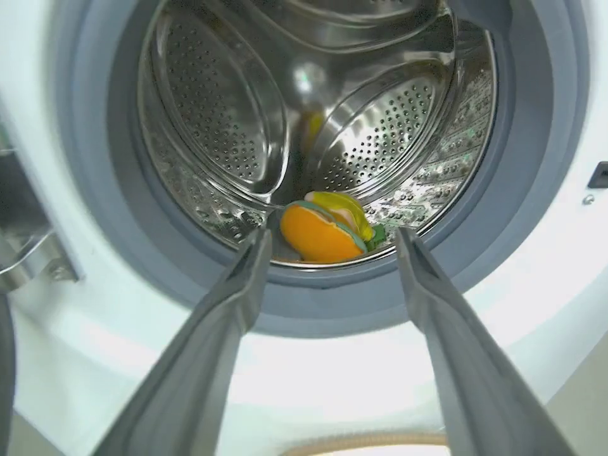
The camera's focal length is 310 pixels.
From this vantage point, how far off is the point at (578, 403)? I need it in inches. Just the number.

20.0

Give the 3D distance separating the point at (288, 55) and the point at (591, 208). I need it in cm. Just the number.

47.8

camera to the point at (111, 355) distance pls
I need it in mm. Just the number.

280

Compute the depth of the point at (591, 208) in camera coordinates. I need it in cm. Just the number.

22.7

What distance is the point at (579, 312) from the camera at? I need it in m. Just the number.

0.271

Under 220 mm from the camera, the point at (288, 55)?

No.

